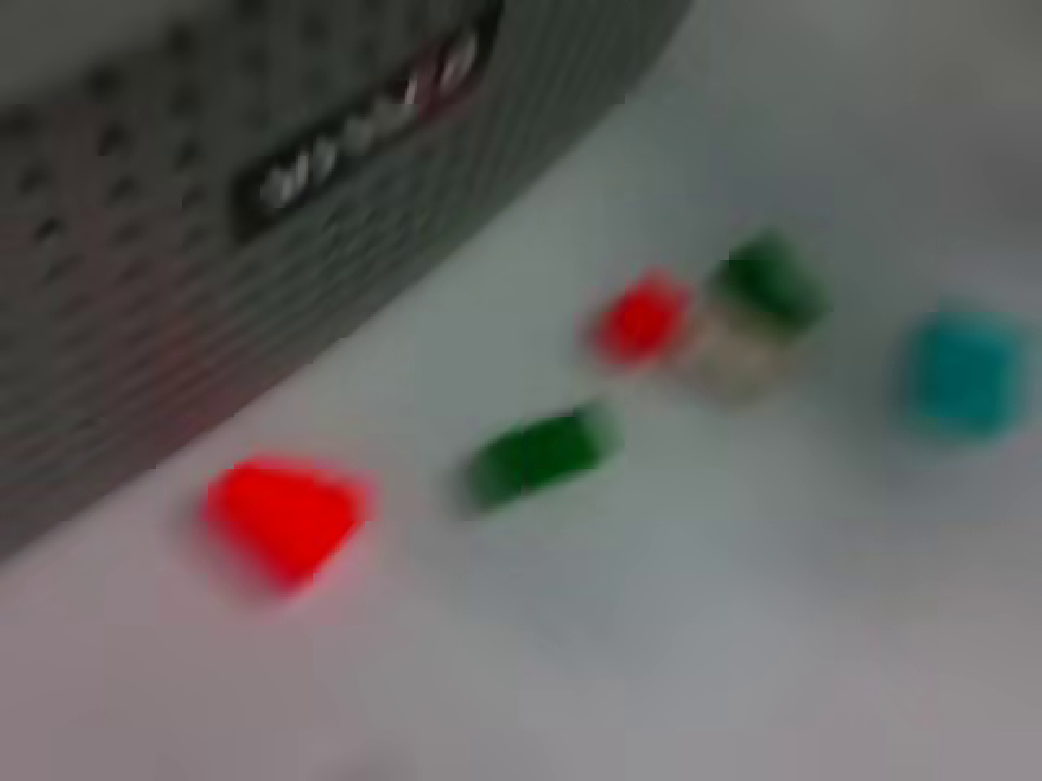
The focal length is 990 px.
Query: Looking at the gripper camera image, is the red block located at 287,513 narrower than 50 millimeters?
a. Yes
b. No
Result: a
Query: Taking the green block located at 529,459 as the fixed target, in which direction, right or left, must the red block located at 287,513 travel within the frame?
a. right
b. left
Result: a
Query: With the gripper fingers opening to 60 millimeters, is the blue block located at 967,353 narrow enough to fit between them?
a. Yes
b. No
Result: a
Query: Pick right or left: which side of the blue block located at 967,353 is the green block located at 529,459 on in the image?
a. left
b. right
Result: a
